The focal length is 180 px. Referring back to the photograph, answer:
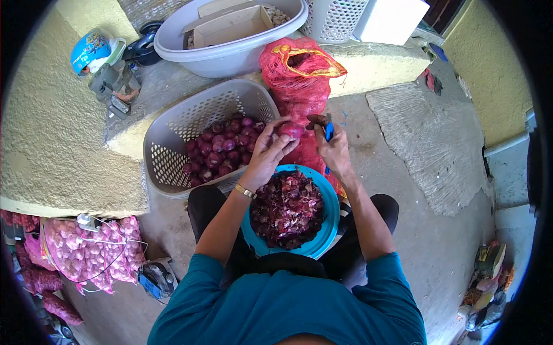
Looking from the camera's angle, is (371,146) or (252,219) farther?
(371,146)

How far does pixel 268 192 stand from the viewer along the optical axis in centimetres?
70.6

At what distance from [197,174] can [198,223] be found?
14.18 inches

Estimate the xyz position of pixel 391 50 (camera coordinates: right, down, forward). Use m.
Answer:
(0.669, -0.673, 0.625)

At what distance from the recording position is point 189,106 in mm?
549

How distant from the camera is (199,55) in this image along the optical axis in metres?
0.391

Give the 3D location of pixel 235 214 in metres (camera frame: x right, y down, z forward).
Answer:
(-0.071, 0.087, 0.360)

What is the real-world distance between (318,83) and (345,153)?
0.295 m

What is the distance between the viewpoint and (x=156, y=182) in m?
0.484

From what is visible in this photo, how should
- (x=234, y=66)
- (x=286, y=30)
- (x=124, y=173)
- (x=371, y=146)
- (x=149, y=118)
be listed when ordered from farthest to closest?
(x=371, y=146), (x=124, y=173), (x=149, y=118), (x=234, y=66), (x=286, y=30)

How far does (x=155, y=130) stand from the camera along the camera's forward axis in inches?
20.29

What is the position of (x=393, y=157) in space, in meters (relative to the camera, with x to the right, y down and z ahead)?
(0.736, -0.096, 0.878)

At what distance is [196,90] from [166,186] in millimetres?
374

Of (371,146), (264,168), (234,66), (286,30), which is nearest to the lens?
(264,168)

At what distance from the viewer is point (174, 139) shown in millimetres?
641

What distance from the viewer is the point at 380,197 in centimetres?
38.1

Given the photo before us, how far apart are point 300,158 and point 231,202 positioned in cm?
53.5

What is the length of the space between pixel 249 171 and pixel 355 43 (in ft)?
2.724

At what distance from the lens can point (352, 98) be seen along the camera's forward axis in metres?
0.950

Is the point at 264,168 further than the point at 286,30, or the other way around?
the point at 286,30

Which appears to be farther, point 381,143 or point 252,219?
point 381,143

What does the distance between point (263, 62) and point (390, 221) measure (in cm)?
51.6

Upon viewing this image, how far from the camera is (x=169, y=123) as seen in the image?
56.4 centimetres
